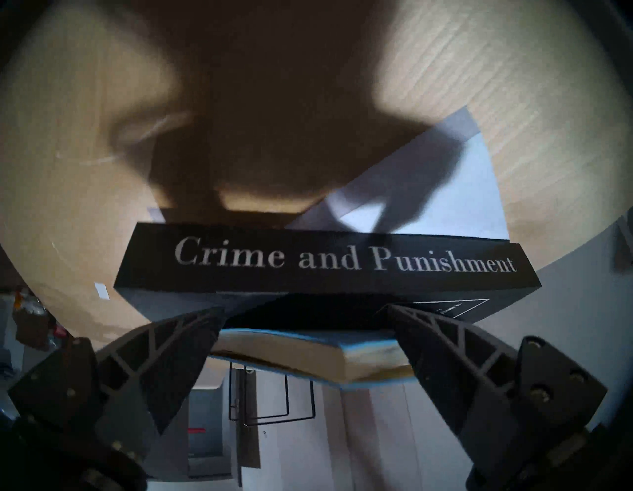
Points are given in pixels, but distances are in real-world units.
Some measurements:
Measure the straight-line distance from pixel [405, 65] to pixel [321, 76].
The 3D distance between pixel [405, 65] and pixel [321, 76] comes to 1.3 in.
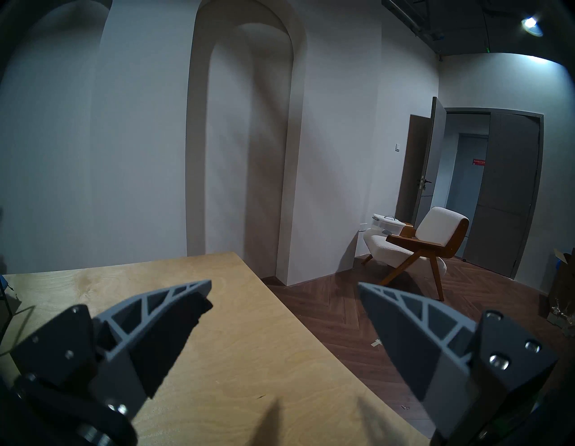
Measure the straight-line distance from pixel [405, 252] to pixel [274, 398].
The 3D distance between pixel [405, 252] and pixel [274, 398] comes to 71.8 in.
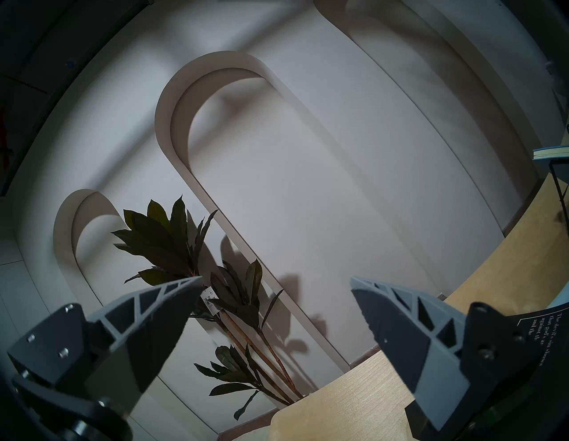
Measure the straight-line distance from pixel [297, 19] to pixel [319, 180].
The 3D distance between pixel [297, 19] and pixel [319, 180] comes to 39.8 in.
